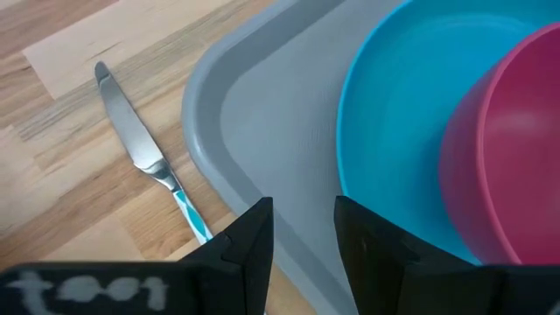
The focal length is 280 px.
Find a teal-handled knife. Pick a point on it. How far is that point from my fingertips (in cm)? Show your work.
Where the fingertips would meet: at (308, 209), depth ≈ 11.0 cm
Teal-handled knife: at (141, 149), depth ≈ 19.2 cm
Forward = object depth - fingertip depth = 19.2 - 11.0 = 8.2 cm
Right of the fingertips ≈ -10.6 cm
Down from the fingertips ≈ -2.7 cm
Straight-line distance = √(forward² + right² + down²) = √(8.2² + (-10.6)² + (-2.7)²) = 13.7 cm
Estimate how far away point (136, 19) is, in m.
0.21
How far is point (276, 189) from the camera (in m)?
0.20
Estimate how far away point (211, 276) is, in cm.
3.7
